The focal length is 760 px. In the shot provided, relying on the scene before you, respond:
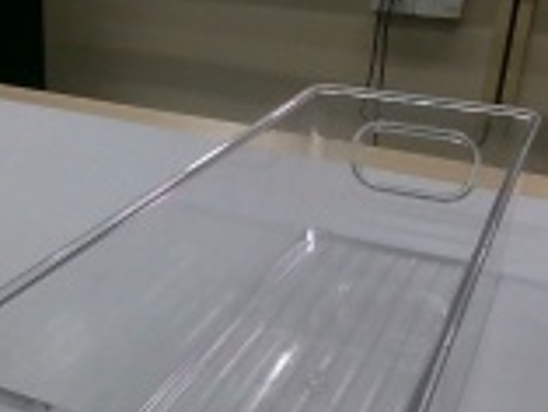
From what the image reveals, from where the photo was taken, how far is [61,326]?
0.191 m

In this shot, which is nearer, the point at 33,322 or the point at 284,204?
the point at 33,322

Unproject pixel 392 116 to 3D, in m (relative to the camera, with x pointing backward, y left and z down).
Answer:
(-0.351, -0.052, -0.039)

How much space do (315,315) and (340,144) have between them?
0.090 meters

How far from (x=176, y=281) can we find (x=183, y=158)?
23.0 cm

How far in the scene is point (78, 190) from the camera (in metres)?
0.423

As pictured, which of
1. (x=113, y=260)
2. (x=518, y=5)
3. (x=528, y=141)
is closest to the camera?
(x=113, y=260)

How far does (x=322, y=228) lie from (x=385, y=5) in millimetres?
1235

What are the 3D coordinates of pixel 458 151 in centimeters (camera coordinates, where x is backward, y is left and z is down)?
(-35.5, -8.2, -2.3)

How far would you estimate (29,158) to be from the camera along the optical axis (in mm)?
466

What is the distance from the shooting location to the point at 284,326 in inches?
11.82

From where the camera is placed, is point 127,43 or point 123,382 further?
point 127,43

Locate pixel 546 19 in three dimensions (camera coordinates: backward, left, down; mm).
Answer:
(-1476, -492, -335)

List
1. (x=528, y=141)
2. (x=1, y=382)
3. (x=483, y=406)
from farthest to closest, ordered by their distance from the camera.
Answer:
1. (x=528, y=141)
2. (x=483, y=406)
3. (x=1, y=382)

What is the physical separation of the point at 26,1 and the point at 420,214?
126.4 centimetres

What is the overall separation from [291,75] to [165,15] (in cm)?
31.8

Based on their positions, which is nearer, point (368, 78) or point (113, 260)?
point (113, 260)

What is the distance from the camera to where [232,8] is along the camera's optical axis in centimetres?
166.2

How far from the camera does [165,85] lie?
1.783 m

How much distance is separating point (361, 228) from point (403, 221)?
0.020 metres

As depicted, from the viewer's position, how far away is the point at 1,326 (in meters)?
0.167

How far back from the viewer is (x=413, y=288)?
0.333 meters

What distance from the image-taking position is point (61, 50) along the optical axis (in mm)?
1856
